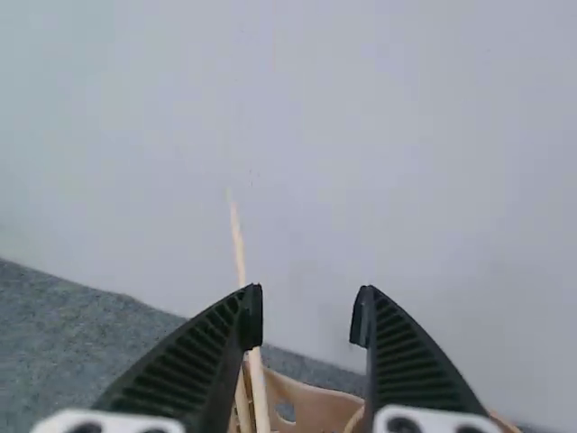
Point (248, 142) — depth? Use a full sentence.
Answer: The camera is separated from point (248, 142) by 31.0 centimetres.
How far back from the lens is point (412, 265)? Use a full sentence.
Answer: In this image, the depth of point (412, 265) is roughly 32.0 centimetres.
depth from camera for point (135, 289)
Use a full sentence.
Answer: The depth of point (135, 289) is 43.2 centimetres.
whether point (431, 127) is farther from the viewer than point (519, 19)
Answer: yes
